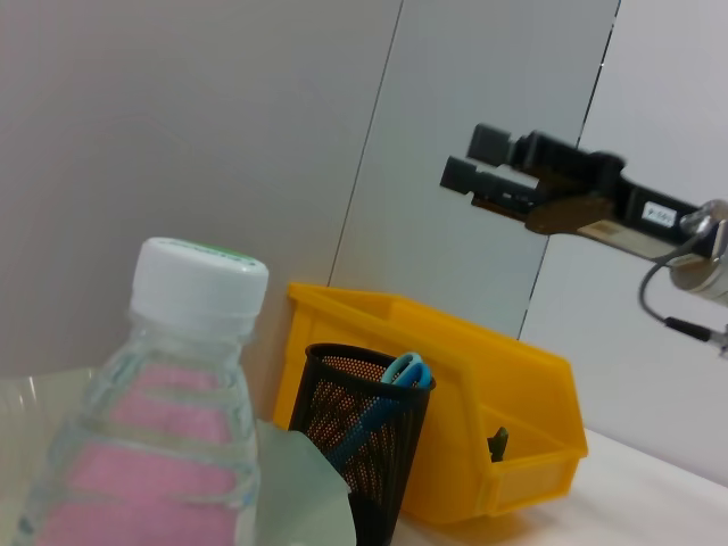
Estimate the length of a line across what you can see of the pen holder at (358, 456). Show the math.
Physical span: about 7.7 cm
Edge pixels: (290, 427), (414, 455)
Span in pixels = sqrt((414 - 290)^2 + (455 - 427)^2) = 127 px
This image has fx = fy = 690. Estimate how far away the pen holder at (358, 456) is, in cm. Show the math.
Depth = focal length * physical span / span in pixels = 690 * 7.7 / 127 = 41.8 cm
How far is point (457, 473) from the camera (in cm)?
44.4
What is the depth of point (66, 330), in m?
0.43
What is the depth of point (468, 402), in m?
0.44
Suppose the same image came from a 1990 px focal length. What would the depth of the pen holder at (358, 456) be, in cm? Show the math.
Depth = focal length * physical span / span in pixels = 1990 * 7.7 / 127 = 120.7 cm
